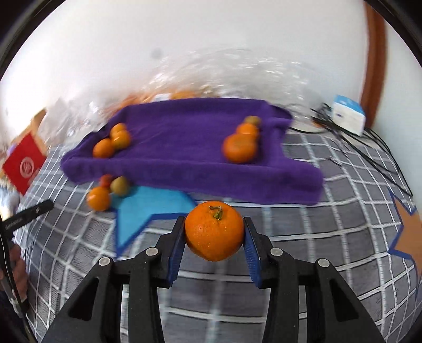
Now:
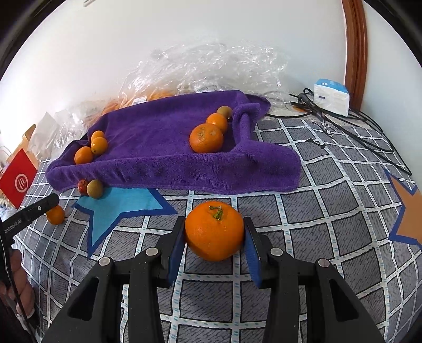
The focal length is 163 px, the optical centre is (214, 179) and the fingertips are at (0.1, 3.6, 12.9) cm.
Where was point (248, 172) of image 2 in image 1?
[279, 186]
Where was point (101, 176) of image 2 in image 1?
[129, 175]
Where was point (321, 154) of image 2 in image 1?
[338, 172]
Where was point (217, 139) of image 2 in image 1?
[251, 151]
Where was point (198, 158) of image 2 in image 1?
[234, 168]
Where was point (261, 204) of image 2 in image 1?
[289, 215]
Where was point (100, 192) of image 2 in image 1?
[127, 190]
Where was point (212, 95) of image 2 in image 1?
[239, 103]
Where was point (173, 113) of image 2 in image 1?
[200, 116]
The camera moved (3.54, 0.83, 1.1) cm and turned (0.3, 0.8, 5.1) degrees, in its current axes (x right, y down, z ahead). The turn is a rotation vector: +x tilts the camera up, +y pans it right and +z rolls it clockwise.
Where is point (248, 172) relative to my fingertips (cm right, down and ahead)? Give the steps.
In image 1: (279, 186)
Lens distortion: too large to triangulate
Depth by eye ≈ 14.8 cm
Right of the camera = (x − centre x) × depth / focal length = (248 − 214) × 14.8 / 163 = 3.1 cm
Down from the camera = (y − centre y) × depth / focal length = (172 − 179) × 14.8 / 163 = -0.6 cm
Offset = (right, down, depth) − fingertips = (3.1, -0.6, 14.8) − (0.1, 3.6, 12.9) = (3.0, -4.2, 1.9) cm
Between the fingers? no
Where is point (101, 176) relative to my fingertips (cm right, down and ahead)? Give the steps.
In image 1: (129, 175)
Lens distortion: too large to triangulate
Depth by eye ≈ 17.4 cm
Right of the camera ≈ -14.6 cm
Down from the camera ≈ -0.4 cm
Offset = (right, down, depth) − fingertips = (-14.6, -0.4, 17.4) − (0.1, 3.6, 12.9) = (-14.7, -4.0, 4.5) cm
Between the fingers? no
